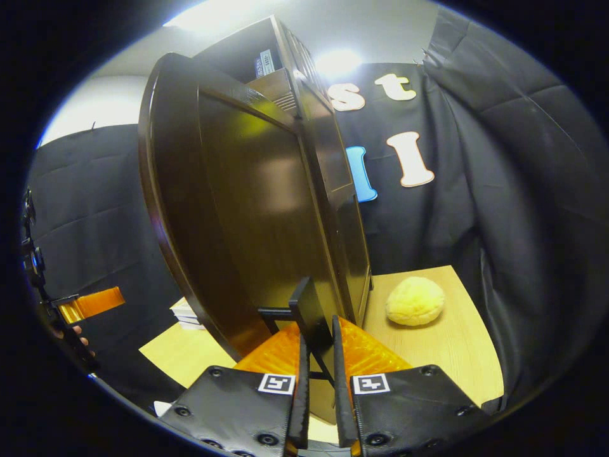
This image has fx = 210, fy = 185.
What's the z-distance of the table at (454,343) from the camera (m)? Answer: Roughly 0.197 meters from the viewpoint.
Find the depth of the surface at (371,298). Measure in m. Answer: Depth: 0.424 meters.
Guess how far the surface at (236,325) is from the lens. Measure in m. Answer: The depth is 0.094 meters.
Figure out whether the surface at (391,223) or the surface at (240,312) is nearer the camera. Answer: Pretty sure it's the surface at (240,312).
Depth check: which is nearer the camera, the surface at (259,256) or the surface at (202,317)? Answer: Closer: the surface at (202,317)
